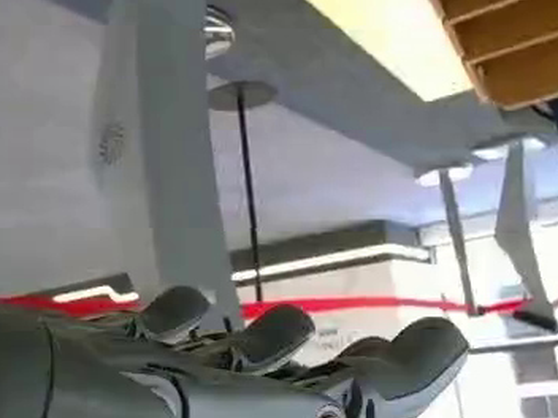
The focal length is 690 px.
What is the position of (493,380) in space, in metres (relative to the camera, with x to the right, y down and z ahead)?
(1.546, 1.242, 5.068)

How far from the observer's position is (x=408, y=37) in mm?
553

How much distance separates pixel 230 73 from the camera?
242.0 centimetres

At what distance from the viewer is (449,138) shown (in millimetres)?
3474

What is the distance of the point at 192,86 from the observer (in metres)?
1.49

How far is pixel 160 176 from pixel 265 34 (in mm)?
927

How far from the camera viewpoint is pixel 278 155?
3.44 m

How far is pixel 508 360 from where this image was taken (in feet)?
16.55

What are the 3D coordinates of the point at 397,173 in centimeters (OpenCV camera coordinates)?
(68.2, -21.1, 403.1)

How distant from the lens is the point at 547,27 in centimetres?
28.8

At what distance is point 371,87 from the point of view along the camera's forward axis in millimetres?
2709

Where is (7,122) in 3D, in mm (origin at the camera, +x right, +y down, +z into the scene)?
(-1063, -338, 2622)

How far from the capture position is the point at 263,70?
2.41 metres
